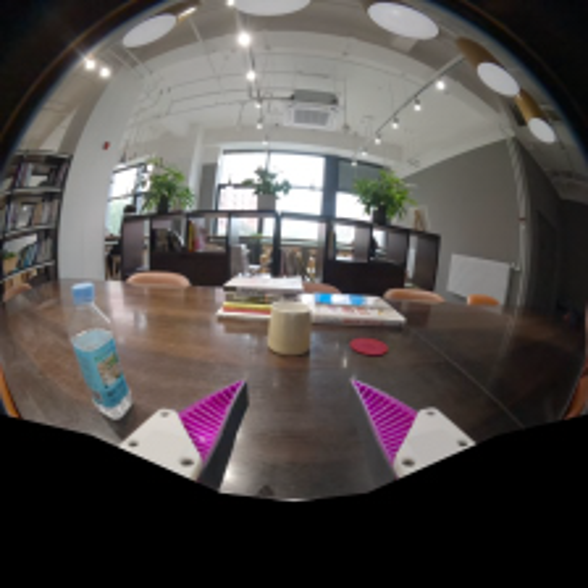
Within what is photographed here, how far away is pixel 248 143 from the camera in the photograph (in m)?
5.167

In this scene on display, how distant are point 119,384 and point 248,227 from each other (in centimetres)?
615.4

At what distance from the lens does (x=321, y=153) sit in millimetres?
5730

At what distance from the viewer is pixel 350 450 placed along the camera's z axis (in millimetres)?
211

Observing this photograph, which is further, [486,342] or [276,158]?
[276,158]

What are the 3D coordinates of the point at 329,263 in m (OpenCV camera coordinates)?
(0.266, -0.226, 1.743)

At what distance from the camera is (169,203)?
5.698ft

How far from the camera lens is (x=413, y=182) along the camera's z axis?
16.363 feet

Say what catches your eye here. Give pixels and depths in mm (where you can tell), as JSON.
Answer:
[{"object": "dark wooden table", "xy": [473, 355], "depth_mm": 427}, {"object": "small flat red disc", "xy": [368, 347], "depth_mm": 485}, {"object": "small cream-coloured cylindrical cup", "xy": [290, 326], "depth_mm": 429}, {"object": "blue label", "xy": [98, 353]}]

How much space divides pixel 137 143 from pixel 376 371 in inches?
312.05

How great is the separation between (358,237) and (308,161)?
16.402ft

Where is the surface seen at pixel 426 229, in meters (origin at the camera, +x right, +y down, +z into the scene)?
(1.220, -0.589, 1.818)

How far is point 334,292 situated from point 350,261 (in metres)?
0.800

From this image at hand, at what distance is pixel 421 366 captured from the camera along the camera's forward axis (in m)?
0.402

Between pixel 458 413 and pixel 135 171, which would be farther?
pixel 135 171

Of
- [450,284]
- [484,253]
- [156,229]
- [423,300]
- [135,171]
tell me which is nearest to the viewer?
[423,300]

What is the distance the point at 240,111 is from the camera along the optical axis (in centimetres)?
396.0

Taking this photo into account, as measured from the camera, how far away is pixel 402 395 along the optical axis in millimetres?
314
